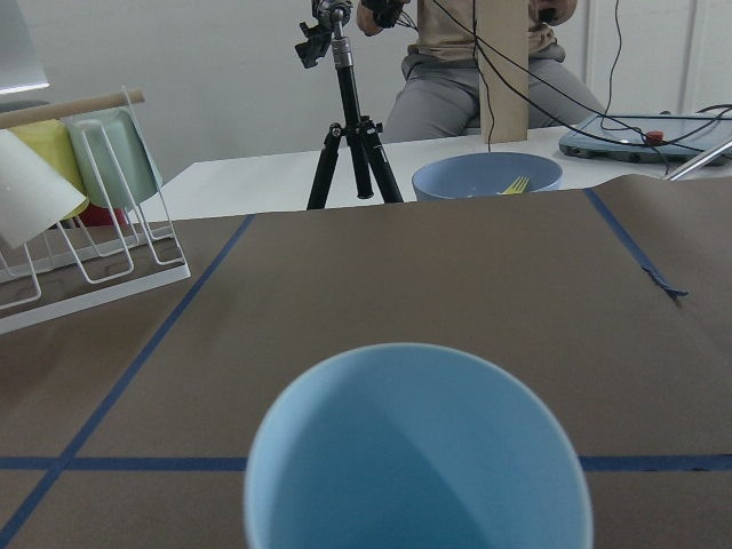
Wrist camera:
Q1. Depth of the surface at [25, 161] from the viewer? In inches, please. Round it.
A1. That's 17 inches.

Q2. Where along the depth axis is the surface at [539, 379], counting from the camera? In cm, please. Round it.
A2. The depth is 34 centimetres.

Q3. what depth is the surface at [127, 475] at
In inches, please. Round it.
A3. Its depth is about 12 inches.

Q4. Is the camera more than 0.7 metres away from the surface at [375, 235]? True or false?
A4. false

